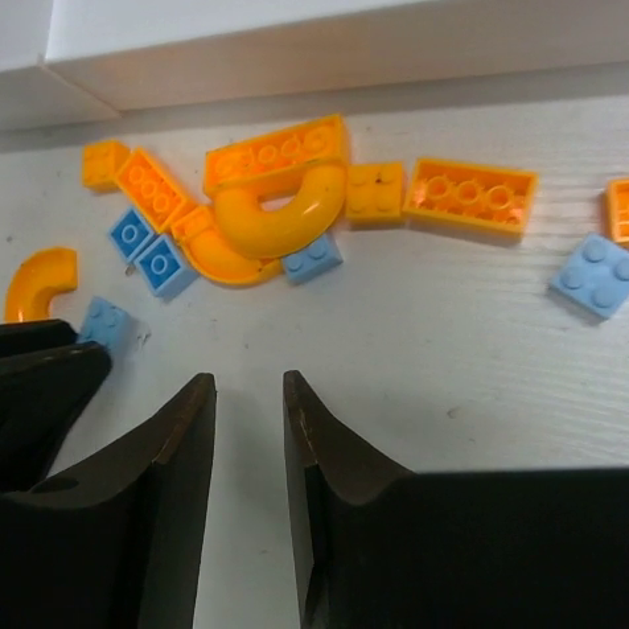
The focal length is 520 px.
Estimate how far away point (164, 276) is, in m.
0.185
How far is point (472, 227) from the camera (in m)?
0.142
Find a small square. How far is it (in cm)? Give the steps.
Position in the image: (600, 272)
Opposite edges: (581, 304), (619, 247)
Size in the image = √((619 − 581)² + (304 − 247)²) = 69 px
Physical size ≈ 1.6 cm
Distance from the camera = focal length × physical size ÷ size in the image = 520 × 1.6 ÷ 69 = 12.1 cm
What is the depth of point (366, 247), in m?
0.161
